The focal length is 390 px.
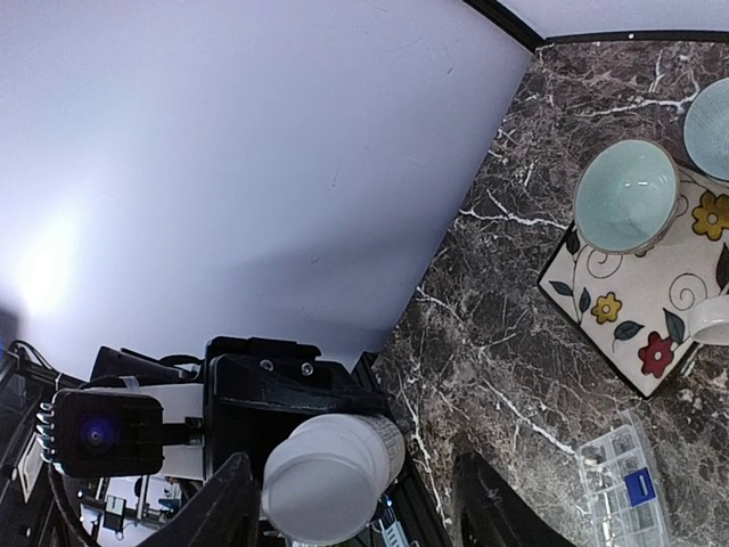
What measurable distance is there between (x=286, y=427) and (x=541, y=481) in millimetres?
330

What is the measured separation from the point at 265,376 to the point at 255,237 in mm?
540

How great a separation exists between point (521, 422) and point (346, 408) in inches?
14.41

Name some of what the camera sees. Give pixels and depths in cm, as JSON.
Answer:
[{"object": "cap", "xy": [326, 479], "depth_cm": 8.6}]

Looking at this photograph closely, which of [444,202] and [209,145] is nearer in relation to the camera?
[209,145]

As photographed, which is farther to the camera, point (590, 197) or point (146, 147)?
point (146, 147)

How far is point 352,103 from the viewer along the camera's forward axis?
2.004 ft

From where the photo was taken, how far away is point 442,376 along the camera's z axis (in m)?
0.569

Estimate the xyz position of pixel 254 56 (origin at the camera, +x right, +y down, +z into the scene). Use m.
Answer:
(-0.159, -0.347, 0.544)

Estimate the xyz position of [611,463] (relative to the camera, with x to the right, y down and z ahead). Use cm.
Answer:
(24.3, 17.8, 28.4)

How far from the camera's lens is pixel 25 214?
1.747ft

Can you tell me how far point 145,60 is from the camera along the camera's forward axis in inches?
19.68

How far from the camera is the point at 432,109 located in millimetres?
641

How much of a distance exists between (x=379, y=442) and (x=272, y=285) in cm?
61.6

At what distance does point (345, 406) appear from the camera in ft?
0.427

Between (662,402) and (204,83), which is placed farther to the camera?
(204,83)

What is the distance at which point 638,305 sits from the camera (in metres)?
0.312

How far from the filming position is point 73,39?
445 millimetres
